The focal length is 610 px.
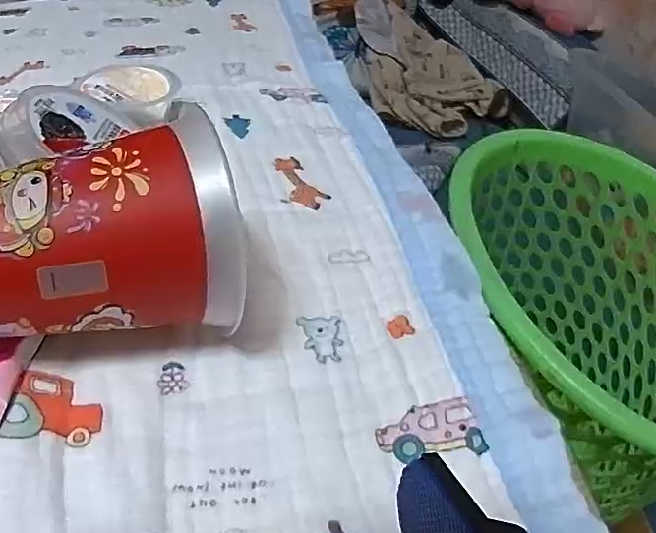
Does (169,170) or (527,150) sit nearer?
(169,170)

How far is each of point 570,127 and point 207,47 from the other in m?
0.663

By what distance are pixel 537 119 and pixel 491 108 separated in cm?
12.9

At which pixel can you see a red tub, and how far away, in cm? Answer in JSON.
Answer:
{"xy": [73, 243], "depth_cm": 18.4}

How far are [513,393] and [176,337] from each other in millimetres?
148

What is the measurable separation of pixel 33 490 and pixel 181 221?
0.349 feet

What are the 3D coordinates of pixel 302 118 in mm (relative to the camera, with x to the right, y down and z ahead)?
(-15, -102, 413)

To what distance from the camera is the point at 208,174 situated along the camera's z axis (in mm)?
200

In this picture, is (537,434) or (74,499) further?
(537,434)

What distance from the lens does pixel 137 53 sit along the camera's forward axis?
0.473 metres

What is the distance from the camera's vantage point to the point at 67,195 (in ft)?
0.611

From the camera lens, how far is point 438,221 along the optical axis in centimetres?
33.2

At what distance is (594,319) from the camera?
50.1 cm

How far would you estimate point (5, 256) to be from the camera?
177 mm

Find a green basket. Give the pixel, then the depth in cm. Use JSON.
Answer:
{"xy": [632, 304], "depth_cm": 47.2}

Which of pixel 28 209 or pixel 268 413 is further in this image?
pixel 268 413

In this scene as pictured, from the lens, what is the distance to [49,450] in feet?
0.634

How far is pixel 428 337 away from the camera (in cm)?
27.3

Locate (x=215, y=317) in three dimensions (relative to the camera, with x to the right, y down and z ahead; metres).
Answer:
(-0.041, 0.019, 0.219)

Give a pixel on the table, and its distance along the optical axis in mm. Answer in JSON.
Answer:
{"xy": [250, 441], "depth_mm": 217}
